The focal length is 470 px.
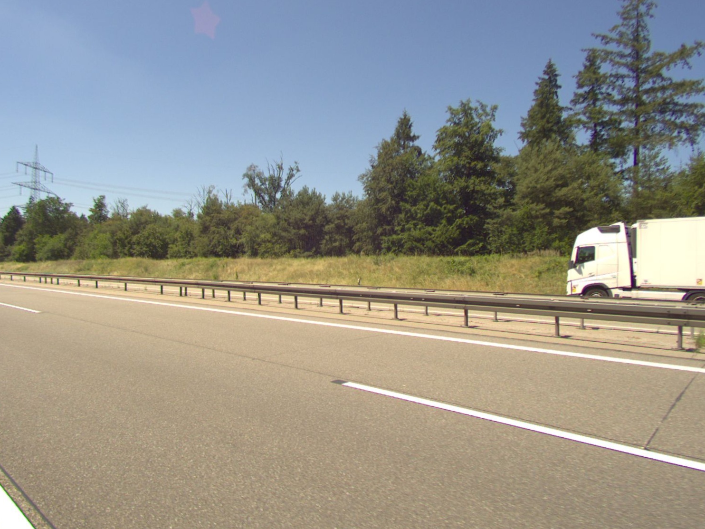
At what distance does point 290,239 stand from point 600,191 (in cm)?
4222

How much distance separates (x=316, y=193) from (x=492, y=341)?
6875 cm

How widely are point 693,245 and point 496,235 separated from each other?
105 ft

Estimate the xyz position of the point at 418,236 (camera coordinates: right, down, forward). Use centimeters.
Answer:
(693, -287, 5125)

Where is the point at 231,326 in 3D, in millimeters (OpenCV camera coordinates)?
(-2888, 1432, 11059)

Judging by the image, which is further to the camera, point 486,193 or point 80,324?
point 486,193

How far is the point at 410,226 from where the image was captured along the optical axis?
52.4 meters

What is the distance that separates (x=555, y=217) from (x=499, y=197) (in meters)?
5.84

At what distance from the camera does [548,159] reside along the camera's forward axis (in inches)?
2027

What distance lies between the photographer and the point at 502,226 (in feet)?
171

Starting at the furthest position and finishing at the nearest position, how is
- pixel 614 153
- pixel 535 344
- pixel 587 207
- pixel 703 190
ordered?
1. pixel 614 153
2. pixel 587 207
3. pixel 703 190
4. pixel 535 344

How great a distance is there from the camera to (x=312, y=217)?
7432cm

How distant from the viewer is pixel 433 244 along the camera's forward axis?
5000cm

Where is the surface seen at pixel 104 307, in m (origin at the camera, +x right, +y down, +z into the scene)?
(-8.44, 1.44, 15.46)

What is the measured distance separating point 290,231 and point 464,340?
6734 centimetres

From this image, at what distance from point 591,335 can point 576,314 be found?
1064mm

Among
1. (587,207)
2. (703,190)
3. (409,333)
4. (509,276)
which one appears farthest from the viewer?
(587,207)

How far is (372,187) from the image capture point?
56.7 m

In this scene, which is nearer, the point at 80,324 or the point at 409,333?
the point at 409,333

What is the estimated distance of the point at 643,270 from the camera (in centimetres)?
2198

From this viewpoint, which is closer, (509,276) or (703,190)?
(509,276)

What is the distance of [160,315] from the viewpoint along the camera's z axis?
512 inches

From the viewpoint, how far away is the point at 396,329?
423 inches
